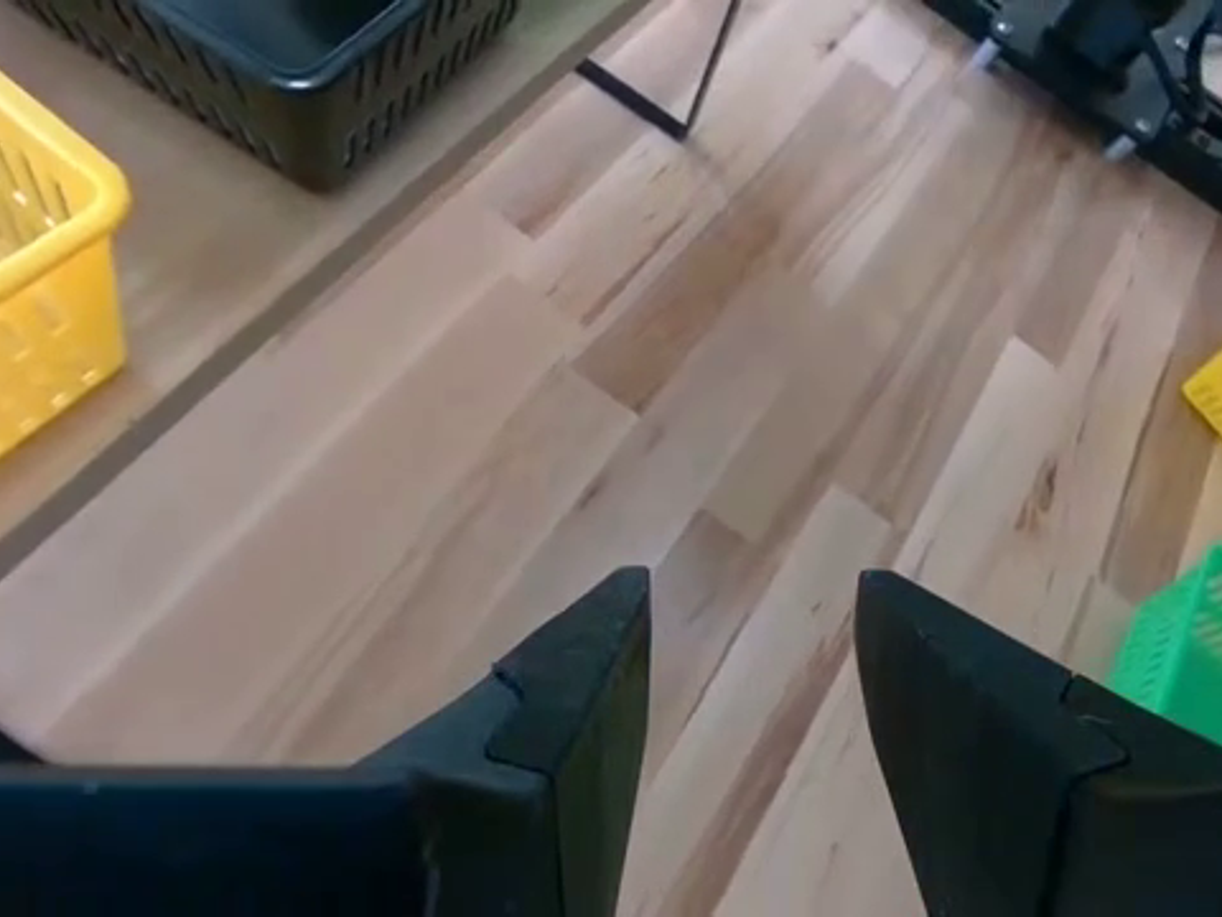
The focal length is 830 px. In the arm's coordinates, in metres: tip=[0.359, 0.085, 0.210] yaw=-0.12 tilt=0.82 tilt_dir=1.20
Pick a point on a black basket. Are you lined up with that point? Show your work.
Black basket: pixel (306, 75)
Going straight down, the gripper lands at: (563, 767)
Gap right in the picture ≈ -0.081 m
Gap up in the picture ≈ 0.105 m
Picture right, in the arm's axes = (cos(yaw), sin(yaw)) = (cos(-0.12), sin(-0.12)) = (0.993, -0.120)
Picture up, in the arm's axes = (-sin(yaw), cos(yaw)) = (0.120, 0.993)
Move = gap right × picture right + gap up × picture up = -0.081 × (0.993, -0.120) + 0.105 × (0.120, 0.993) = (-0.068, 0.114) m
New position = tip + move = (0.359, 0.085) + (-0.068, 0.114) = (0.291, 0.199) m
Distance to move = √((-0.068)² + 0.114²) = 0.133 m
Lined up (within 0.02 m)? 0.133 ≥ 0.02, so no
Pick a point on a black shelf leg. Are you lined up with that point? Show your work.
Black shelf leg: pixel (640, 103)
Going straight down, the gripper lands at: (563, 767)
Gap right in the picture ≈ 0.017 m
Gap up in the picture ≈ 0.340 m
Picture right, in the arm's axes = (cos(yaw), sin(yaw)) = (cos(-0.12), sin(-0.12)) = (0.993, -0.120)
Picture up, in the arm's axes = (-sin(yaw), cos(yaw)) = (0.120, 0.993)
Move = gap right × picture right + gap up × picture up = 0.017 × (0.993, -0.120) + 0.340 × (0.120, 0.993) = (0.058, 0.336) m
New position = tip + move = (0.359, 0.085) + (0.058, 0.336) = (0.417, 0.421) m
Distance to move = √(0.058² + 0.336²) = 0.341 m
Lined up (within 0.02 m)? 0.341 ≥ 0.02, so no
